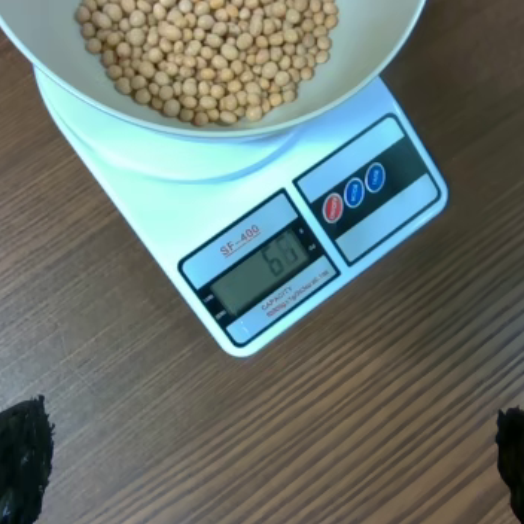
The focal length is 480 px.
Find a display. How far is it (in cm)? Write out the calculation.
Position in the image: (280, 258)
Endpoints: (220, 303), (299, 244)
Apparent size = sqrt((299 - 220)^2 + (303 - 244)^2) = 99 px
True size: about 5.1 cm
Depth = focal length * true size / apparent size = 480 * 5.1 / 99 = 24.7 cm
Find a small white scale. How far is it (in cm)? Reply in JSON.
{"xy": [313, 197], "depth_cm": 25.2}
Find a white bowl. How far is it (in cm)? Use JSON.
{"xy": [33, 14], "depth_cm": 18.0}
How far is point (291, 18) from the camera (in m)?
0.225
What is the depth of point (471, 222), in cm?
28.5
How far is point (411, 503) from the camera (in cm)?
27.7
